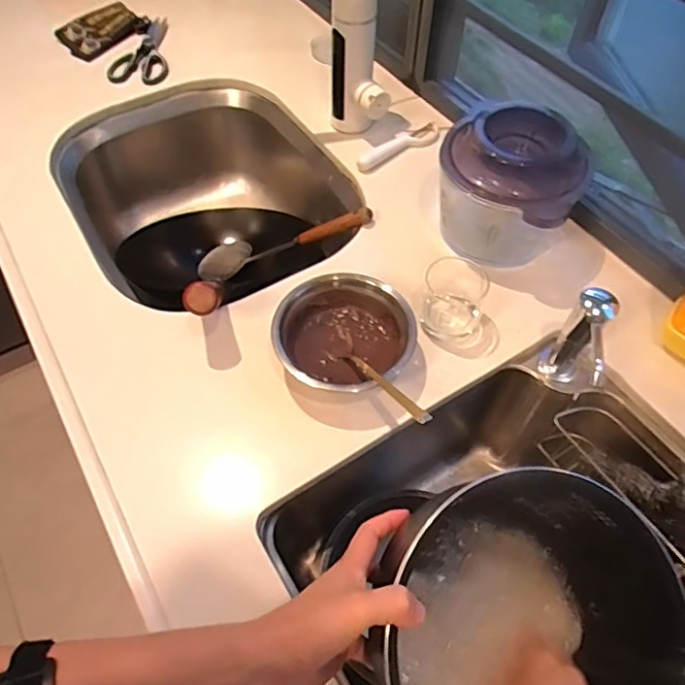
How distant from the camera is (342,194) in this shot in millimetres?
867

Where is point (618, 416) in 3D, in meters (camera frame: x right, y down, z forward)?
(0.299, 0.080, 0.601)

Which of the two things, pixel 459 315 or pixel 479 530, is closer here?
pixel 479 530

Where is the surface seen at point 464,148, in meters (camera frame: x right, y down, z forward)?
(0.143, -0.227, 0.652)

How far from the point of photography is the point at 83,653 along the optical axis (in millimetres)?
344

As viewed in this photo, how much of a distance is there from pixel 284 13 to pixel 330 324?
2.814 feet

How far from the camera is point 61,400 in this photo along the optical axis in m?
0.587

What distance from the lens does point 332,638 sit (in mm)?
344

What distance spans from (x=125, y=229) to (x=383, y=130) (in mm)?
480

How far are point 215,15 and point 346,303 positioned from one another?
0.796 m

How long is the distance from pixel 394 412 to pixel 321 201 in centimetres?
49.0

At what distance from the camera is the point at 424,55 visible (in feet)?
2.830

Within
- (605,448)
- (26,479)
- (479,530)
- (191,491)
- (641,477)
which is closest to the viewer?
(479,530)

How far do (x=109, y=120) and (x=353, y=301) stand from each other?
55.0 centimetres

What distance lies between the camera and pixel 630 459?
2.087ft

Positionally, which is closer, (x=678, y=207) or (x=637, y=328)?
(x=637, y=328)

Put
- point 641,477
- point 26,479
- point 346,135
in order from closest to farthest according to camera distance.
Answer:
point 641,477 → point 346,135 → point 26,479

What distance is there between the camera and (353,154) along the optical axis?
32.89 inches

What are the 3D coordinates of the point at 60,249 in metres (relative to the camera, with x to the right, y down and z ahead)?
(-0.351, -0.115, 0.690)

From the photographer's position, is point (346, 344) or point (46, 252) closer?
point (346, 344)

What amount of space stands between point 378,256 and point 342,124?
0.865 feet

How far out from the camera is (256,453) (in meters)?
0.756

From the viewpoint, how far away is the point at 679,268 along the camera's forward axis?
694 millimetres
